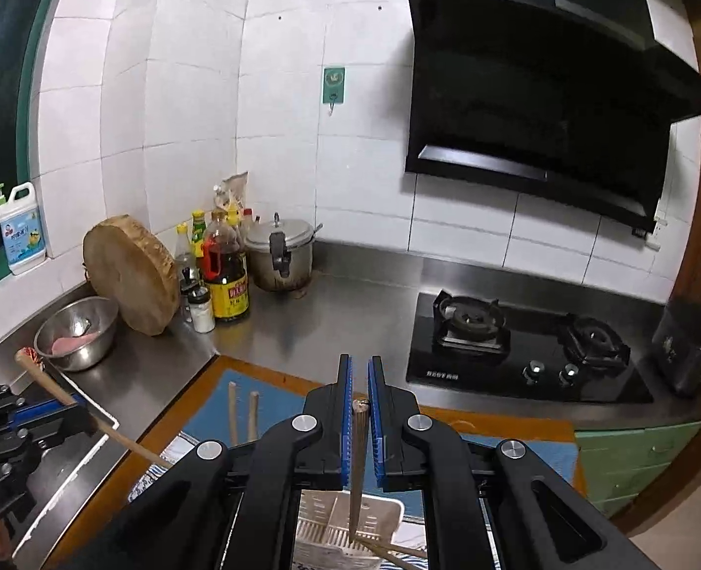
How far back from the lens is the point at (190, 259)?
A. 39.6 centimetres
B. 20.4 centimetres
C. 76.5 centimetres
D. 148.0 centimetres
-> C
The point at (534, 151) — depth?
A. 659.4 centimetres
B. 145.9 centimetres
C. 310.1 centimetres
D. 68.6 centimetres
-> D
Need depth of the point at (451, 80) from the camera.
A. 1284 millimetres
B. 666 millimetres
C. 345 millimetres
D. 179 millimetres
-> B
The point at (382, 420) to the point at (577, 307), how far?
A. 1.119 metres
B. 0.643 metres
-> A
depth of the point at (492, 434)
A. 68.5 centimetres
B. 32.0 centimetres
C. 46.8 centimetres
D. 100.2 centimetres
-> C
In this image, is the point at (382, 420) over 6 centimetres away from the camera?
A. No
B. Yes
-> B
